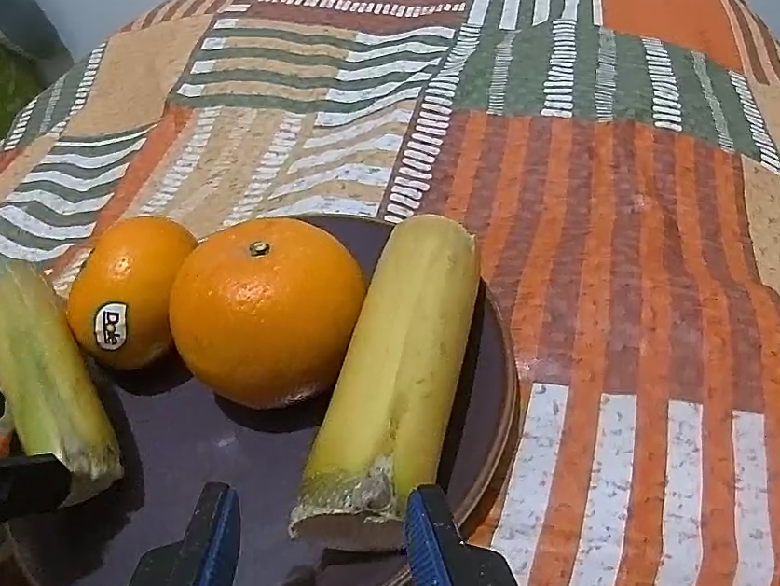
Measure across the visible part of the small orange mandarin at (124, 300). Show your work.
Actual size ≈ 5.9 cm
Opposite edges: (109, 365), (145, 216)
Apparent size = √((145 − 109)² + (365 − 216)²) = 153 px
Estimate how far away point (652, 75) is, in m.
0.278
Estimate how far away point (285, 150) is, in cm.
34.7
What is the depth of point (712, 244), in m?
0.216
